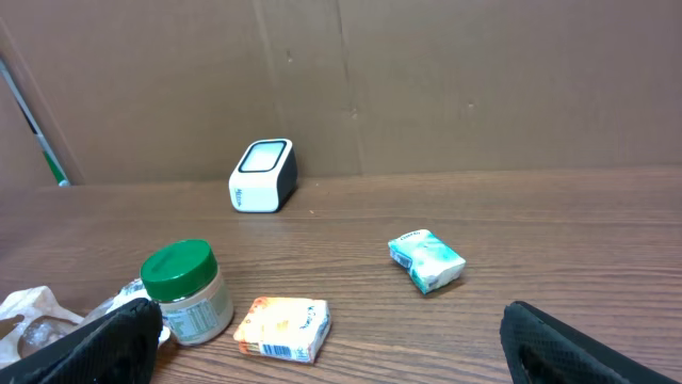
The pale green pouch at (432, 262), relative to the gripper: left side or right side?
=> It's right for the pale green pouch at (432, 262).
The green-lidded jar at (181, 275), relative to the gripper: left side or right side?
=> It's left for the green-lidded jar at (181, 275).
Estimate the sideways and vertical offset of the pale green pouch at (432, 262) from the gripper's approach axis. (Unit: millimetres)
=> The alignment correction needed for the pale green pouch at (432, 262) in the tool frame is 93 millimetres right and 138 millimetres down.
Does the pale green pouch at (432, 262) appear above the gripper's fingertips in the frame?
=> Yes.
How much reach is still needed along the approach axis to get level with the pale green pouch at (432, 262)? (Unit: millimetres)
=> Roughly 213 millimetres.
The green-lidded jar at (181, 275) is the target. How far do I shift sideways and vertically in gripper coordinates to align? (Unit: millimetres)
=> The gripper should go 139 millimetres left and 124 millimetres down.
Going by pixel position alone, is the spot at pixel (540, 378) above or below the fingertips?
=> In the frame, the spot at pixel (540, 378) is below the fingertips.
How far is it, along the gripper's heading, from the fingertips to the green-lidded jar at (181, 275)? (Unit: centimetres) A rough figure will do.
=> Around 17 centimetres forward.
